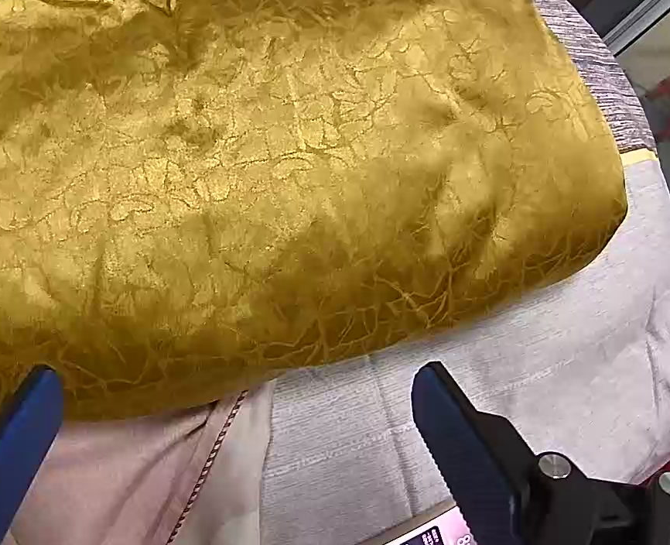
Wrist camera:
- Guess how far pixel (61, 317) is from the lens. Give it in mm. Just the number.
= 161
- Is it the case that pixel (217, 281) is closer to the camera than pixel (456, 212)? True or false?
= True.
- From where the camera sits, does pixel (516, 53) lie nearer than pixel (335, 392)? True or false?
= True.
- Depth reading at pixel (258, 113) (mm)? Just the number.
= 188
